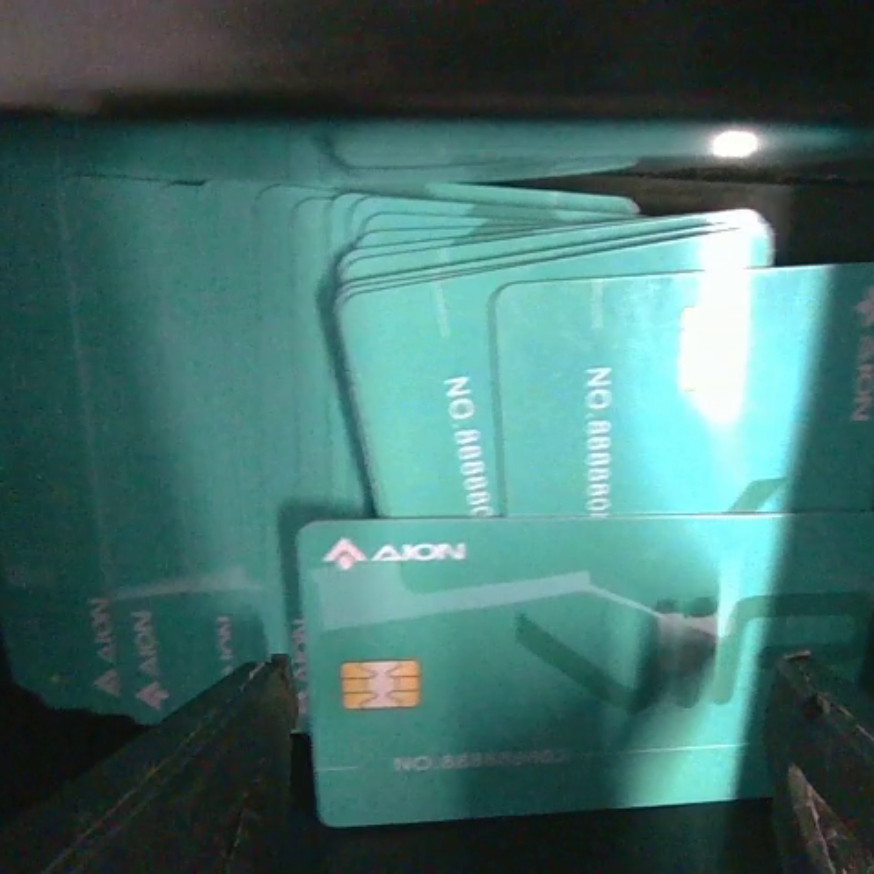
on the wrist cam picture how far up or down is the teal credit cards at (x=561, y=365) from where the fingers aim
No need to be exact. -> Up by 4 cm
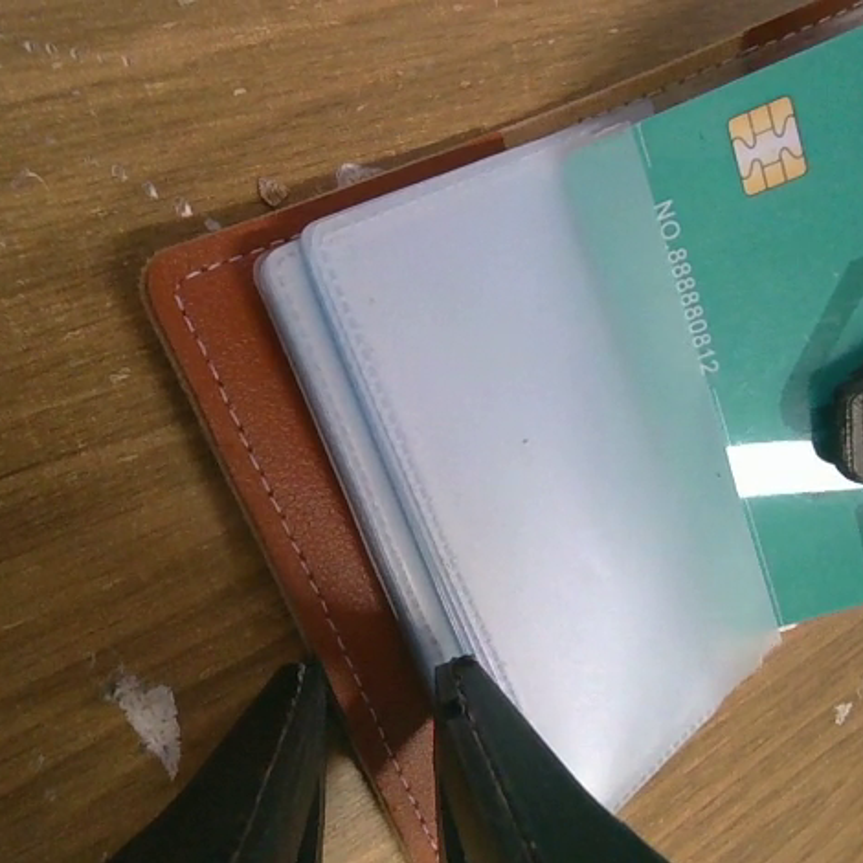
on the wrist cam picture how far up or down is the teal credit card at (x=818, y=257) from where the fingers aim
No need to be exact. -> Up by 5 cm
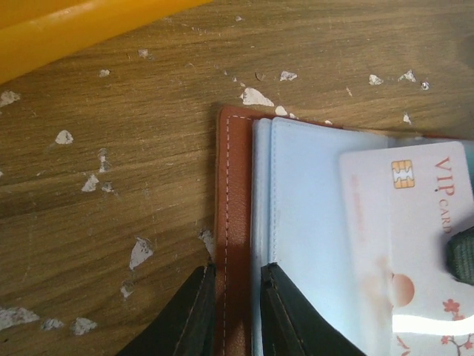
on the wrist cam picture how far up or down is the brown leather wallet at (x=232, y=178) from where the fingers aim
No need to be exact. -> Up by 3 cm
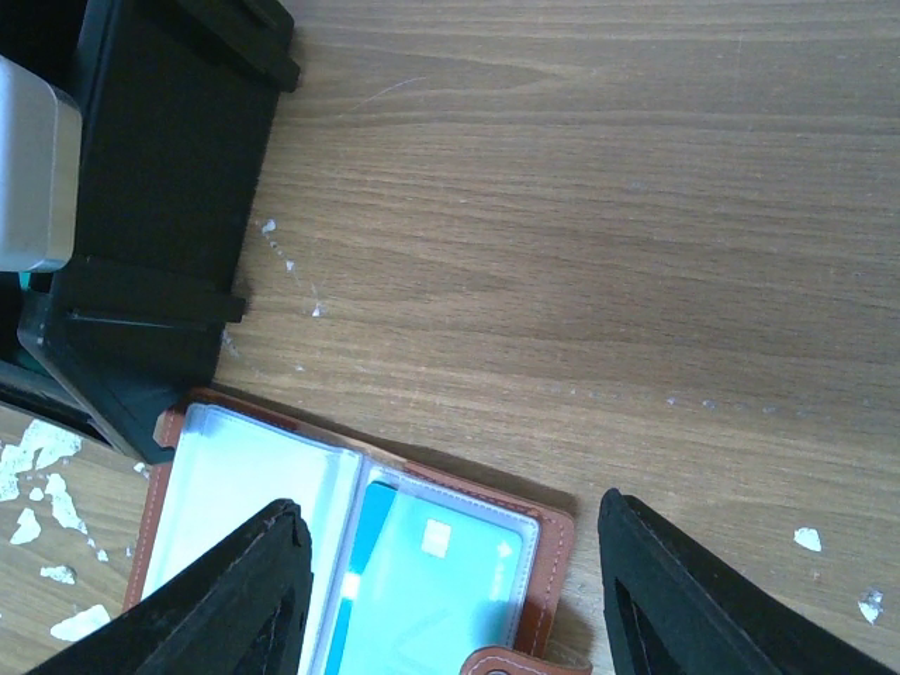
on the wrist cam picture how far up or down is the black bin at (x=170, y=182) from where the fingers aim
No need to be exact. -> Up by 4 cm
